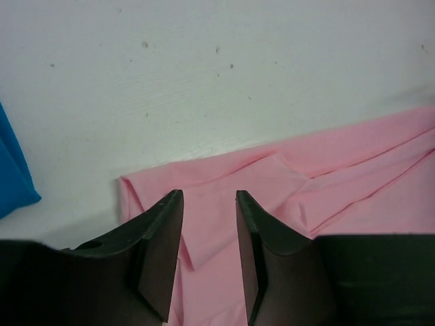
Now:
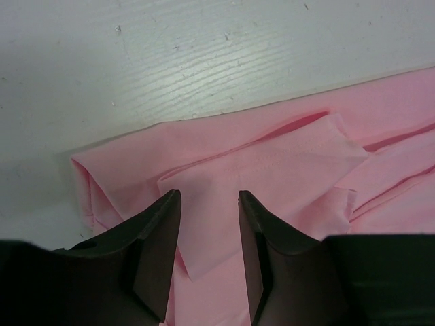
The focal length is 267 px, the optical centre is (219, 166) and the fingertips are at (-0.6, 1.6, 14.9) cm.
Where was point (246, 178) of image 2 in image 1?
[226, 194]
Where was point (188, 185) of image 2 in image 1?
[187, 199]
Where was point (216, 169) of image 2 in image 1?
[205, 189]
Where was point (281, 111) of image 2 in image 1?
[244, 154]
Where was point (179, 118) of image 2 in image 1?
[181, 159]
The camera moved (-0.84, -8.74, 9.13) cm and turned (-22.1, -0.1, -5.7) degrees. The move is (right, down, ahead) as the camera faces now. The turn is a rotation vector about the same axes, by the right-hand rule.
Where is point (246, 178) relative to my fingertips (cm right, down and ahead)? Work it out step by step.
Match in image 1: (226, 194)
Lens distortion: small
Without the rotation = (226, 194) rotated by (22.1, 0.1, 5.7) degrees = (229, 90)
Parallax in y = 90 − 178 = -88 px
Pixels from centre = 90 − 166 = -76 px
Depth = (focal length × move down − pixels from centre × move ahead) ÷ parallax = (267 × (-8.74) − (-76) × 9.13) ÷ (-88) = (-2333.58 − (-693.88)) ÷ (-88) = -1639.7 ÷ (-88) = 18.6 cm
Right of the camera = (x − centre x) × depth ÷ focal length = (246 − 219) × 18.6 ÷ 267 = 1.9 cm
Down from the camera = (y − centre y) × depth ÷ focal length = (178 − 166) × 18.6 ÷ 267 = 0.8 cm
From the fingertips = (right, down, depth) − fingertips = (1.9, 0.8, 18.6) − (-0.6, 1.6, 14.9) = (2.5, -0.8, 3.7) cm
Between the fingers? no
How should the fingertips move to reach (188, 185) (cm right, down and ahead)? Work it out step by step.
Match in image 1: (187, 199)
Lens distortion: small
Without the rotation = (187, 199) rotated by (22.1, 0.1, 5.7) degrees = (189, 91)
Parallax in y = 91 − 185 = -94 px
Pixels from centre = 91 − 166 = -75 px
Depth = (focal length × move down − pixels from centre × move ahead) ÷ parallax = (267 × (-8.74) − (-75) × 9.13) ÷ (-94) = (-2333.58 − (-684.75)) ÷ (-94) = -1648.83 ÷ (-94) = 17.5 cm
Right of the camera = (x − centre x) × depth ÷ focal length = (188 − 219) × 17.5 ÷ 267 = -2.0 cm
Down from the camera = (y − centre y) × depth ÷ focal length = (185 − 166) × 17.5 ÷ 267 = 1.2 cm
From the fingertips = (right, down, depth) − fingertips = (-2.0, 1.2, 17.5) − (-0.6, 1.6, 14.9) = (-1.4, -0.4, 2.6) cm
Between the fingers? no
